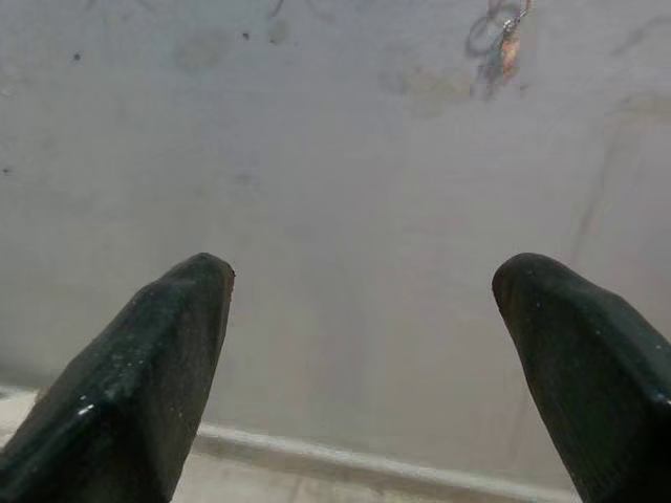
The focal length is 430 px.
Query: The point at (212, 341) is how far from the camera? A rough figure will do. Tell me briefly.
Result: The distance from the camera to the point at (212, 341) is 3 inches.
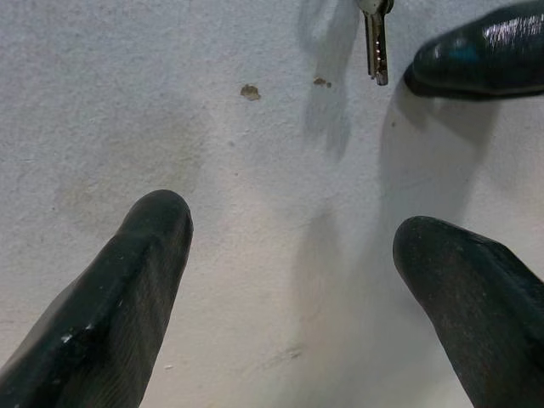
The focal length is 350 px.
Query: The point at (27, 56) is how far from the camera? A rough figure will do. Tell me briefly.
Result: The distance from the camera to the point at (27, 56) is 5 inches.
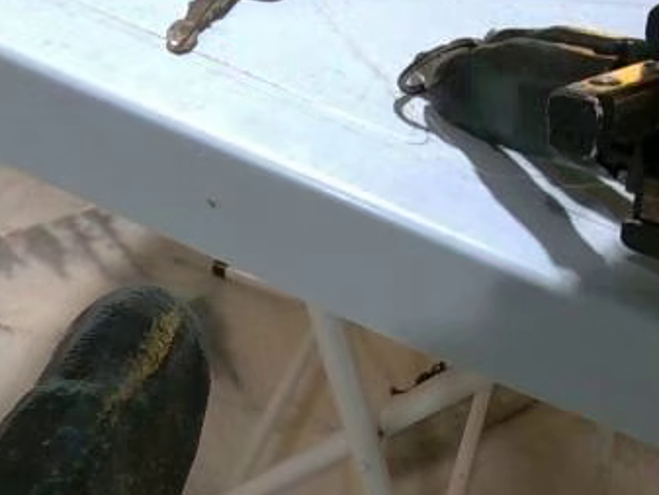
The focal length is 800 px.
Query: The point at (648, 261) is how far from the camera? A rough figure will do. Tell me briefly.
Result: The distance from the camera to the point at (648, 261) is 8 inches.
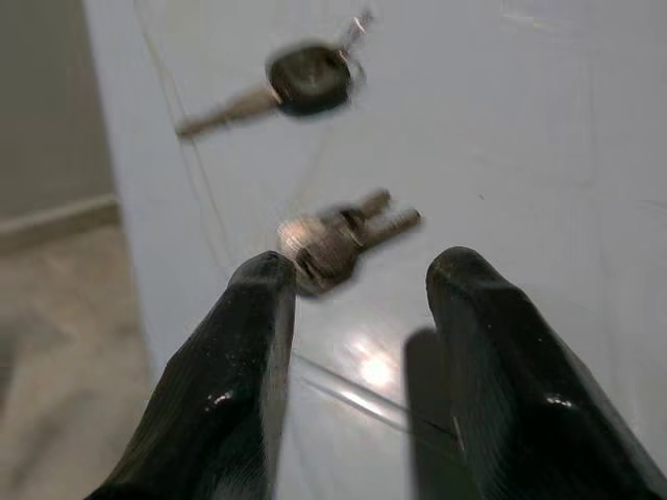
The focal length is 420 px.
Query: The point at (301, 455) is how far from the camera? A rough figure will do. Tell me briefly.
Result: The distance from the camera to the point at (301, 455) is 4 inches.
